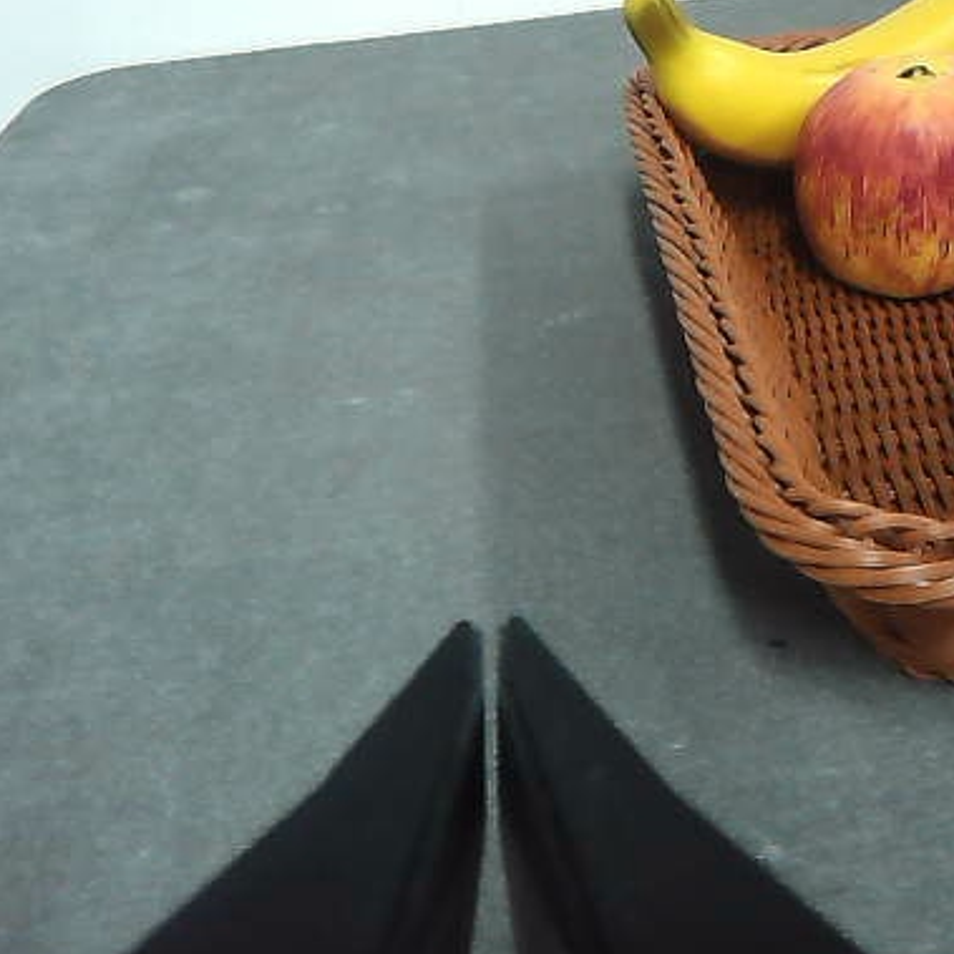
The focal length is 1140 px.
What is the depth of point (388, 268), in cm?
45.0
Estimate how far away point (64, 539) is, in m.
0.331
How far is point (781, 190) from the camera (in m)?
0.431
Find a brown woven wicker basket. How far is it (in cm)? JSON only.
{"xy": [839, 391], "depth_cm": 33.0}
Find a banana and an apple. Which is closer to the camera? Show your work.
Banana: at (738, 99), depth ≈ 38.3 cm
Apple: at (912, 149), depth ≈ 33.1 cm
Depths: 33.1 < 38.3
Answer: apple
